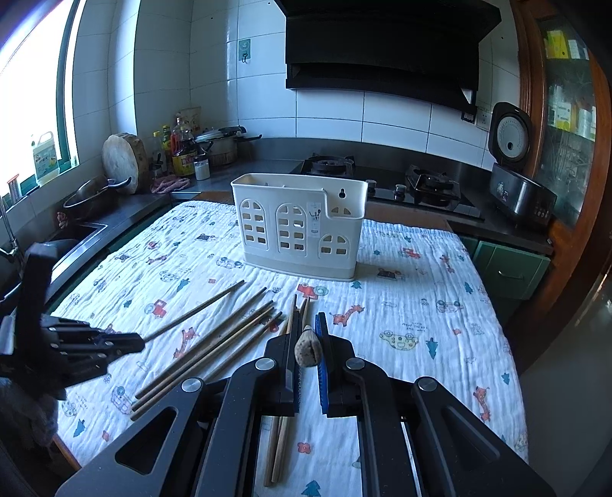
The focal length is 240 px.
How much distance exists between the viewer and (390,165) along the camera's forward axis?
1028 millimetres

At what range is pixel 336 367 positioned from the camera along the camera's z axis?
0.076m

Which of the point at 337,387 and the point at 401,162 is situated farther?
the point at 401,162

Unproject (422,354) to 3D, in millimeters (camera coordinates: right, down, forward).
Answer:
(144, 115, 247)

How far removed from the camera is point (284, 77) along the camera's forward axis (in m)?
0.903

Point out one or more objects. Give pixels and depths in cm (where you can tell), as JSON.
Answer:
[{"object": "rice cooker", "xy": [512, 172]}, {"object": "pale chopstick seen end-on", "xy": [306, 348], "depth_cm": 7.9}, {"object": "gas hob", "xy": [420, 183], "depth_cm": 78.9}]

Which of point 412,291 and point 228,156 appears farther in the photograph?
point 228,156

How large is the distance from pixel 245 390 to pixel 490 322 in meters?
0.383

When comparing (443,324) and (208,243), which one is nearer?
(443,324)

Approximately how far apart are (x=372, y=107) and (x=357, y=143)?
203mm

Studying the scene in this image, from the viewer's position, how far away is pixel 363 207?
323mm

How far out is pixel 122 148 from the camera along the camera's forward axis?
2.183ft

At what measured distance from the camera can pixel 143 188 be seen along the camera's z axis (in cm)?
82.0

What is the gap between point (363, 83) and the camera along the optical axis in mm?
805

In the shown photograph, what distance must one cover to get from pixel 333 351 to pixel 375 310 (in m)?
0.244

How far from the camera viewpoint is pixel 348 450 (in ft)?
0.536

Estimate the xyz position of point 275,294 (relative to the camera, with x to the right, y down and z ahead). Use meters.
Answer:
(-0.042, 0.049, 0.335)

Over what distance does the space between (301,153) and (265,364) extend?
3.873 feet
